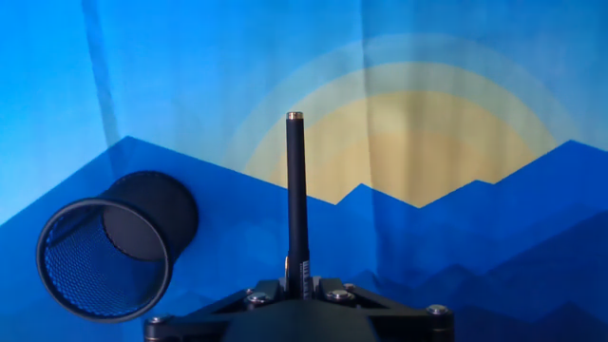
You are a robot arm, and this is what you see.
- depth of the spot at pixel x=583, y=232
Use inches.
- About 15.7 inches.
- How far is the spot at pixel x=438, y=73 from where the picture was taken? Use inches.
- The camera is 14.5 inches from the spot at pixel x=438, y=73.
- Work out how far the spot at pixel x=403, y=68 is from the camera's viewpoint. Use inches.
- 14.4 inches, roughly.
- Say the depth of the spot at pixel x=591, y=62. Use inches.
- Depth: 14.6 inches.
